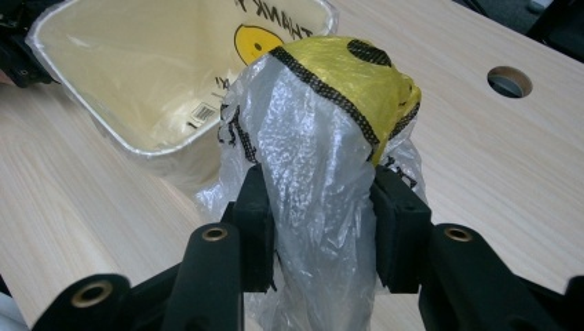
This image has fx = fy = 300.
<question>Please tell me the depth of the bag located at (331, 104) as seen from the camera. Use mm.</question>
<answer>82 mm</answer>
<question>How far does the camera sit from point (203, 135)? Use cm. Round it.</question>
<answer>15 cm</answer>
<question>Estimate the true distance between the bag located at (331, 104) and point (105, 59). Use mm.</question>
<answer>238 mm</answer>
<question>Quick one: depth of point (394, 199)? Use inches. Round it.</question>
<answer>3 in</answer>
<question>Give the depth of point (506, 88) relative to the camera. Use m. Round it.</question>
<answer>0.36 m</answer>
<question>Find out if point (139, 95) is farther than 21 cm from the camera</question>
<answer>yes</answer>
